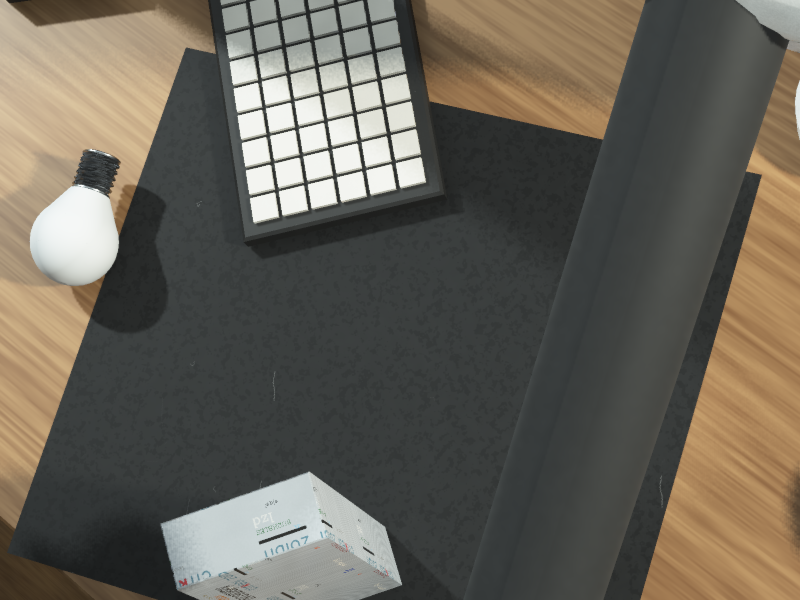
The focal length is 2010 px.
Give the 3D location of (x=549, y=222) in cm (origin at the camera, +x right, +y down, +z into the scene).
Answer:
(9.1, -4.7, 122.8)

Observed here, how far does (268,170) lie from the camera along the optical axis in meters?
1.26

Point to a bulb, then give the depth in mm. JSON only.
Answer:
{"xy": [79, 225], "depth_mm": 1242}

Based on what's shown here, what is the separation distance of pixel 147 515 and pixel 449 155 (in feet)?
0.95

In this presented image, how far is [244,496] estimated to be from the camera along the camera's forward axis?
104.3cm

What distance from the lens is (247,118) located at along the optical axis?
4.184 ft

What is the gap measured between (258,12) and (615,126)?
0.59 meters

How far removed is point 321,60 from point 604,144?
21.67 inches

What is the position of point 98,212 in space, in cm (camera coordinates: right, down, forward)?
(-18.8, -5.5, 125.4)

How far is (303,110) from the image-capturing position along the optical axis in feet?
4.16

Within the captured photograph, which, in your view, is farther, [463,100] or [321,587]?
[463,100]

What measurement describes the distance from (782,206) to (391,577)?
12.58 inches

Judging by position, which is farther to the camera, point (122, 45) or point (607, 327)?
point (122, 45)

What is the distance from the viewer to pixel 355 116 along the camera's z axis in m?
1.26

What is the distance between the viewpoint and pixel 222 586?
3.476 ft

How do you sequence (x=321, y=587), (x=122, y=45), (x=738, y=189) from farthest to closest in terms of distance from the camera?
(x=122, y=45)
(x=321, y=587)
(x=738, y=189)

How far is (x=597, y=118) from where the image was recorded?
48.83 inches

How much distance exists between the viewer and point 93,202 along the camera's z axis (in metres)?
1.26
